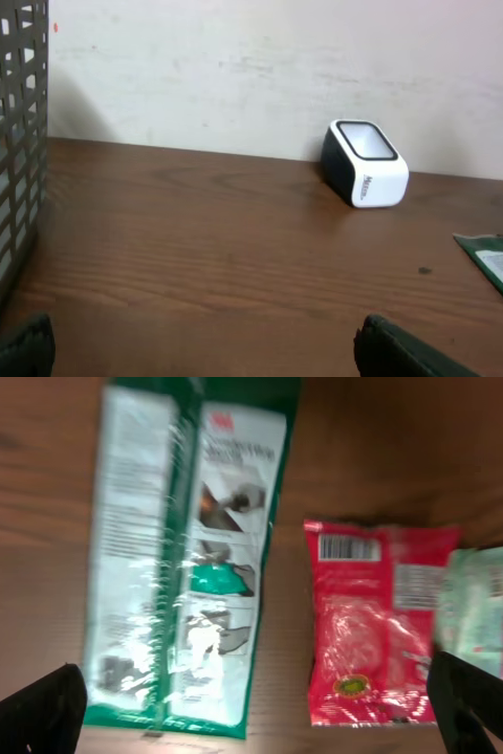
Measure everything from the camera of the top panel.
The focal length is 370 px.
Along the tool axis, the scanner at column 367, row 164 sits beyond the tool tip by 384 millimetres.
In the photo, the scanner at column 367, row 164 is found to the right of the gripper.
